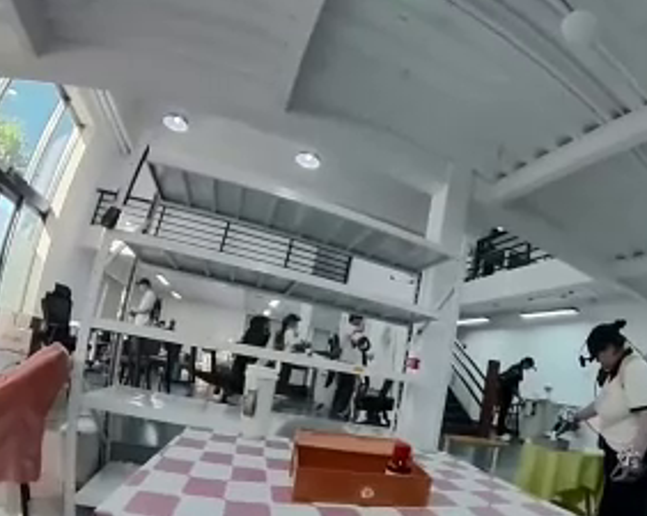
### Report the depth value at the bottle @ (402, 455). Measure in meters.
About 0.509 meters from the camera.

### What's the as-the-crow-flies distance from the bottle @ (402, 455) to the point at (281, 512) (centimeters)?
Around 22.6 centimeters, point to point.

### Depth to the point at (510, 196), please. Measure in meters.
2.711 meters or so.

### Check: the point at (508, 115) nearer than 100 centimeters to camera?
Nope.

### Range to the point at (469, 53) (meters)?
The depth is 1.909 meters.

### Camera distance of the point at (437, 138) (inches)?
It's roughly 106.6 inches from the lens.

